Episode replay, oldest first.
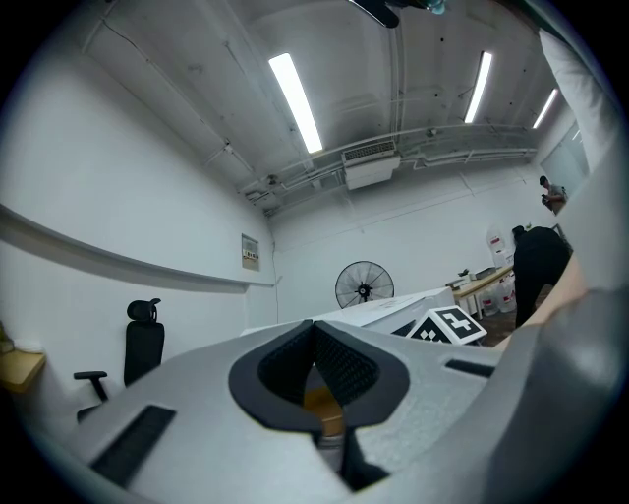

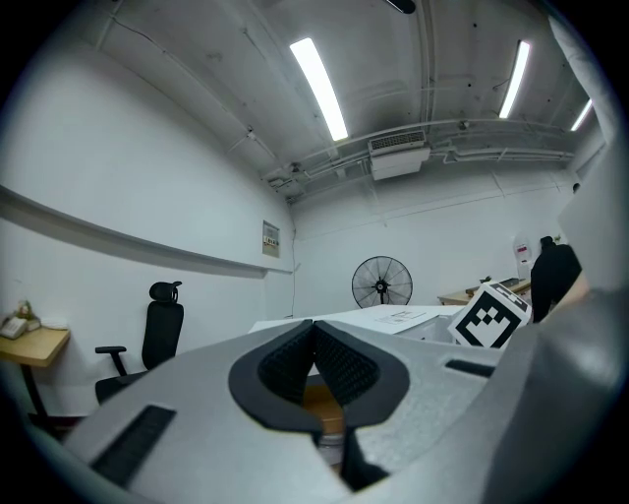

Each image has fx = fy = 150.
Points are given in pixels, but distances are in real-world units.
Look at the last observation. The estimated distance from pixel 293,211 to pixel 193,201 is 2.25 meters.
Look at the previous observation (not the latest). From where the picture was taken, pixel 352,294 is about 2.01 meters away.
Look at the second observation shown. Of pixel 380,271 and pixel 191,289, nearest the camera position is pixel 191,289.
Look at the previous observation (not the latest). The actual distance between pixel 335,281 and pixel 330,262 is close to 0.36 meters.
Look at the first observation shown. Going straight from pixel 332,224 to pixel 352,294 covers 1.43 meters.
